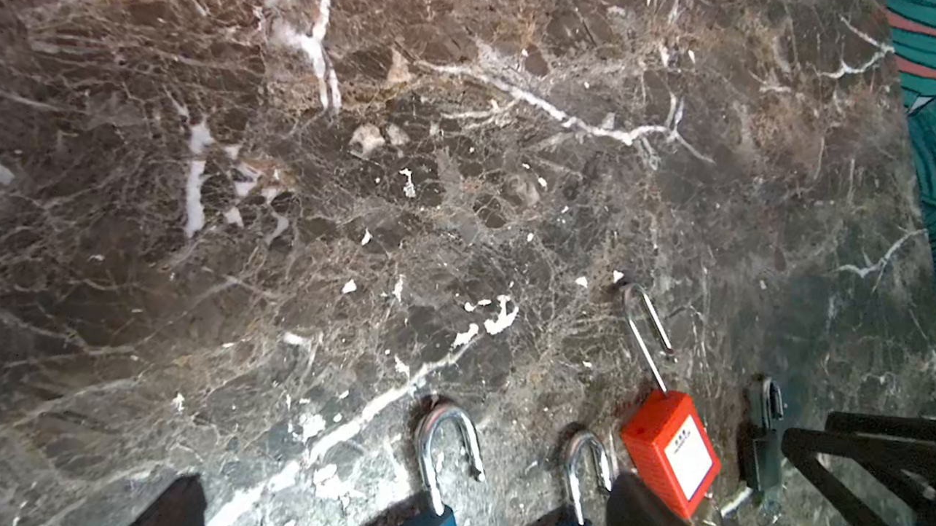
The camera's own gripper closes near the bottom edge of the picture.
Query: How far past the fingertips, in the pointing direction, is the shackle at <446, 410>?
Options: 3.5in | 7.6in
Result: 3.5in
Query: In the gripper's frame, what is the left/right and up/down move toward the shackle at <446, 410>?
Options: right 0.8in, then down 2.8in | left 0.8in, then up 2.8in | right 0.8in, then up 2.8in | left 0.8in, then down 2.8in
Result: right 0.8in, then down 2.8in
